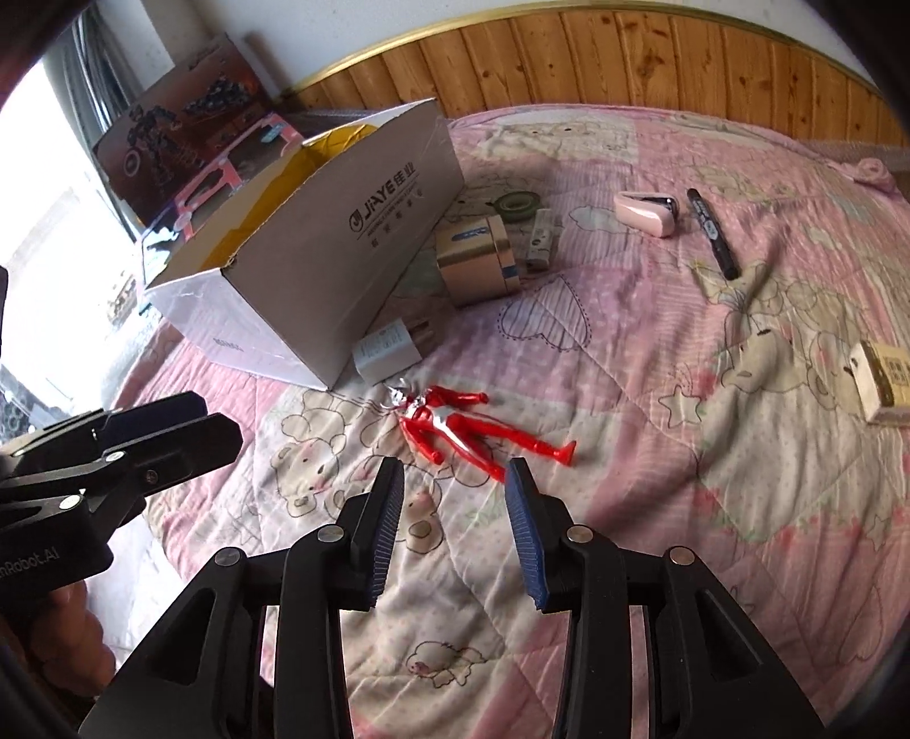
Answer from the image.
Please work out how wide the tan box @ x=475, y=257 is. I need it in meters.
0.050

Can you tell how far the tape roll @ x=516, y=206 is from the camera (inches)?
12.6

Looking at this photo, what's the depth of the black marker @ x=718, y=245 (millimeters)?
201

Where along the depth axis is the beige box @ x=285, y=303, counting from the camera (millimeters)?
196

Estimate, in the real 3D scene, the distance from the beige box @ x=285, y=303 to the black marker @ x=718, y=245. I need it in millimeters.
318

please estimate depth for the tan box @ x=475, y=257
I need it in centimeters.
22.4

